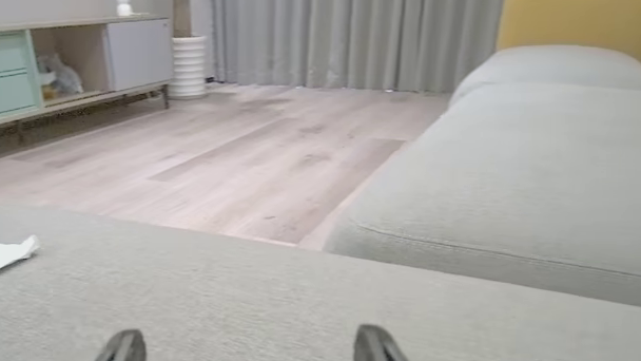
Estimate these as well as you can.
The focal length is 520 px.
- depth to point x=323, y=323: 12.8 in
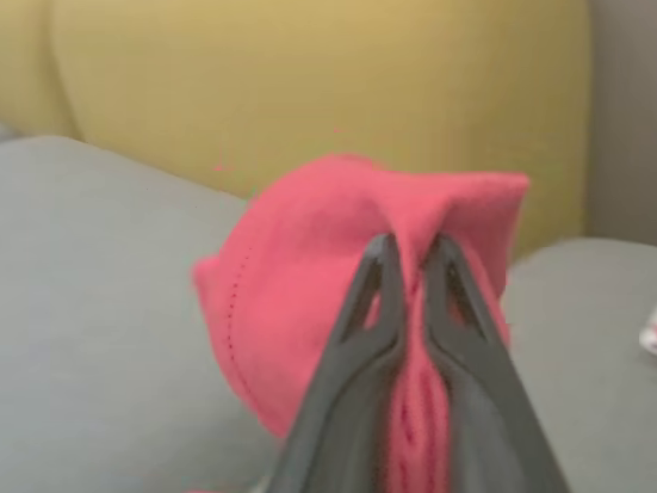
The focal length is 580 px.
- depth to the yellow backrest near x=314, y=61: 28.6 in
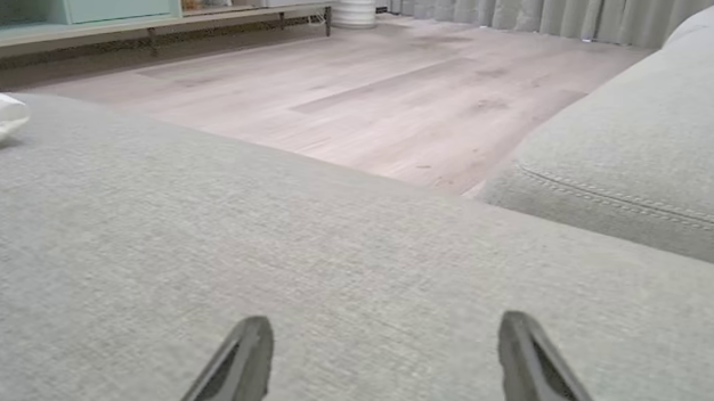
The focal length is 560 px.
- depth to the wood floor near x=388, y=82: 85.4 in
